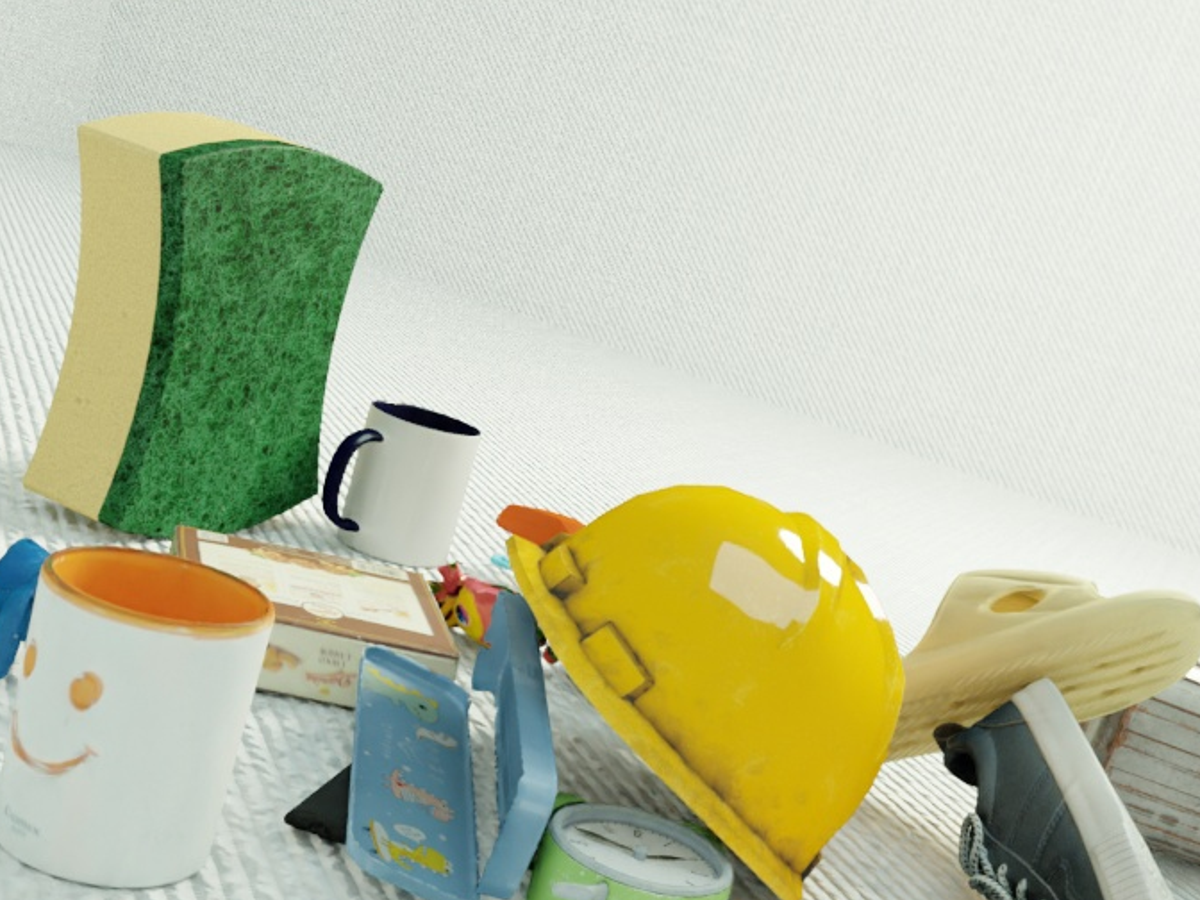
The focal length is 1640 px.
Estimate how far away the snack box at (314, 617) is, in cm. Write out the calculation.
Edge pixels: (173, 552), (436, 604)
True size ≈ 14.4 cm
Size in the image = √((436 - 173)² + (604 - 552)²) = 268 px
Distance = focal length · true size / size in the image = 1640 · 14.4 / 268 = 88.1 cm
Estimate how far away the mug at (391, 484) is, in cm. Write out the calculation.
Edge pixels: (416, 406), (376, 558)
True size ≈ 10.9 cm
Size in the image = √((416 - 376)² + (558 - 406)²) = 157 px
Distance = focal length · true size / size in the image = 1640 · 10.9 / 157 = 113.9 cm
